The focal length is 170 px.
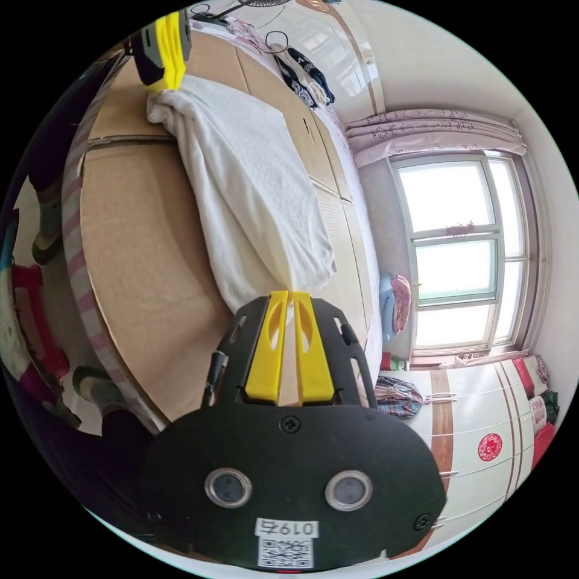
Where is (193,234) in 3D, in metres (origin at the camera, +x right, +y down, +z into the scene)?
(-0.110, -0.067, 0.167)

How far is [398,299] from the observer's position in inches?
71.99

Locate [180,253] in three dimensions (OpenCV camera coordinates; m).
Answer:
(-0.116, -0.043, 0.155)

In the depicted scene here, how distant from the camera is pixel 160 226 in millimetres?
135

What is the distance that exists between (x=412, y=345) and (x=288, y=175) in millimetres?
3354

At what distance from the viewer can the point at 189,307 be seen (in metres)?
0.161

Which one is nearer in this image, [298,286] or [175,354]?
[175,354]

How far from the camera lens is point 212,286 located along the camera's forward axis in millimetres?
186

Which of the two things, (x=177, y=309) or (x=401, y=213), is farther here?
(x=401, y=213)

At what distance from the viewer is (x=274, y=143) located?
26.4 centimetres

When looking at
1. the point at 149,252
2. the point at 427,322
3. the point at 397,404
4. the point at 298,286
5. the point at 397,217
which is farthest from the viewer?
the point at 427,322

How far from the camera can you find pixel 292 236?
285mm

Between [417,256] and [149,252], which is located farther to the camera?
[417,256]

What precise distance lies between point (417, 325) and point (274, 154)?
341.1 centimetres

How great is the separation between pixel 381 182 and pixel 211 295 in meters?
2.757

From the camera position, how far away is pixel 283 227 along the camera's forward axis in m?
0.264

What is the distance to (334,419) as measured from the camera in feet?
0.150

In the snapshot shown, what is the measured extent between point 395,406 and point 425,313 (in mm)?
1716

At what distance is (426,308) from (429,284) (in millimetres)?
419

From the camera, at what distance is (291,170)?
305 mm

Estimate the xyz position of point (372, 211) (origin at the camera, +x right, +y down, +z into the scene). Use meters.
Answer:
(1.203, -1.202, 2.149)

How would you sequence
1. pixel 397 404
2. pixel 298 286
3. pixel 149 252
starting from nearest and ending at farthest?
pixel 149 252, pixel 298 286, pixel 397 404

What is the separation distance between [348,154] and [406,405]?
10.190 ft
